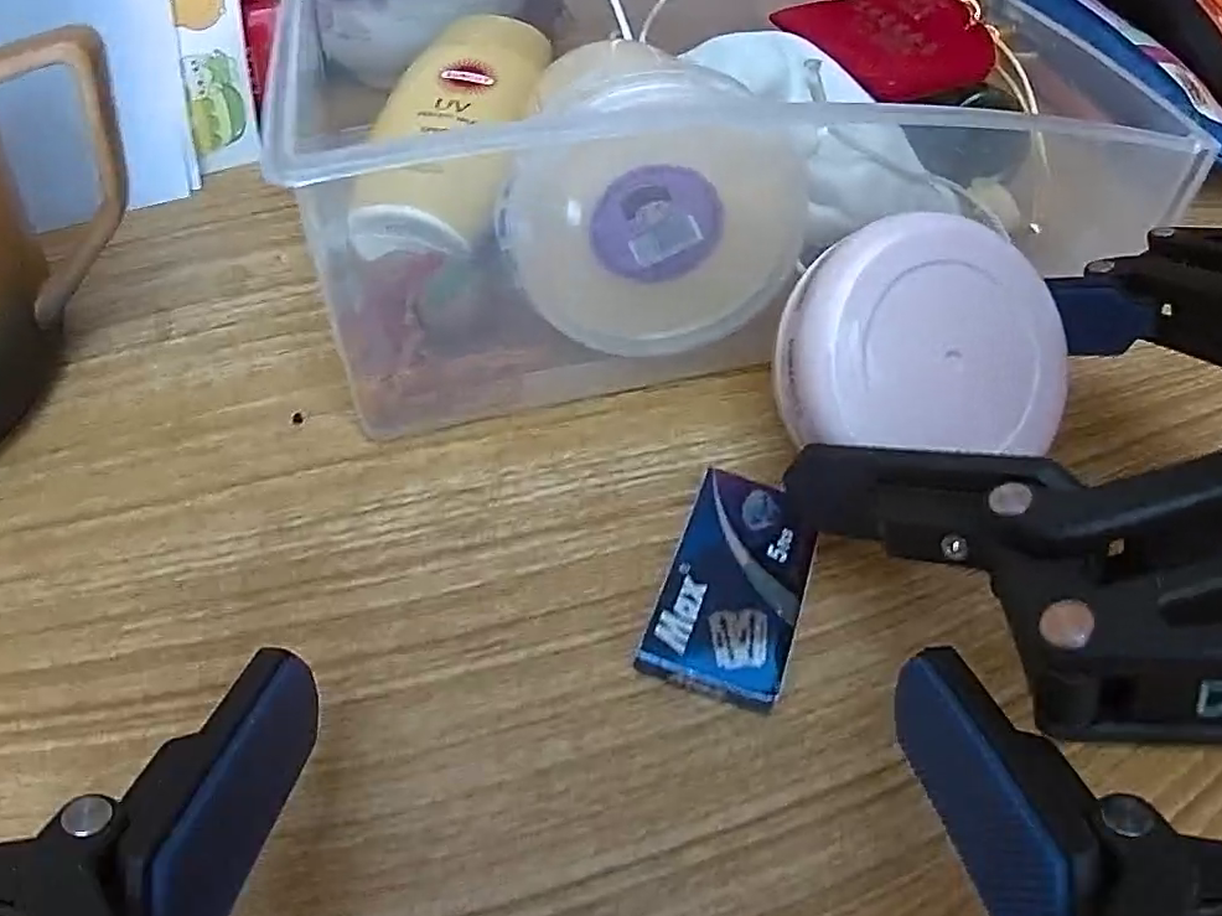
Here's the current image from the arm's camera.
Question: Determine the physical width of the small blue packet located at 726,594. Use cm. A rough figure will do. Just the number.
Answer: 3

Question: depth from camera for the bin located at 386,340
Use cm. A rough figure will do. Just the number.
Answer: 14

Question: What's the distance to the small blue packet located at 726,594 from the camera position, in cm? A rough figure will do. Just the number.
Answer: 14

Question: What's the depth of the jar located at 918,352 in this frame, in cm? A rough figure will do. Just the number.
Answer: 14

